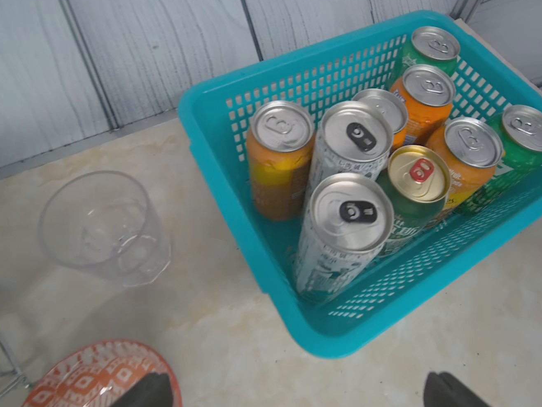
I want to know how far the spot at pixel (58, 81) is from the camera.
32.9 cm
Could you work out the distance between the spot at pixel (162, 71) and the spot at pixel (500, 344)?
48.9 cm
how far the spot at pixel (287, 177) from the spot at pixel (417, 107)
13.9 cm
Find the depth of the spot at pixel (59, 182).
34.5 cm
